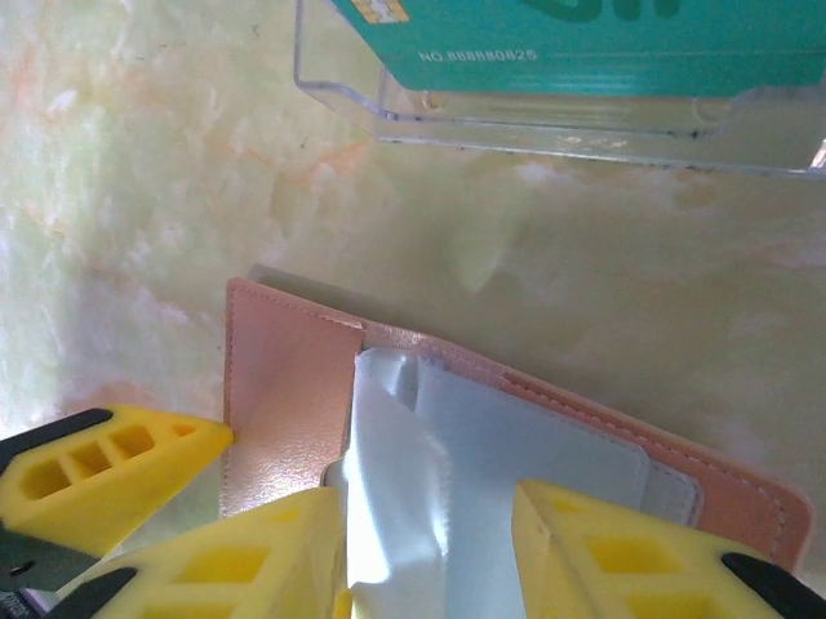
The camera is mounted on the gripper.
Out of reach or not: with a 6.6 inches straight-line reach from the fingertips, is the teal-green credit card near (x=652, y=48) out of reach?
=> No
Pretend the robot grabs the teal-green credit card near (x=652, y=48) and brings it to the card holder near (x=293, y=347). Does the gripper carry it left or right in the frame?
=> Left
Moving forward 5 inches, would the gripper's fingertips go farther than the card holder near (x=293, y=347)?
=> Yes
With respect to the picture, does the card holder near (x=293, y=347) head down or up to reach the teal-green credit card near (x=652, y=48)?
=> Up
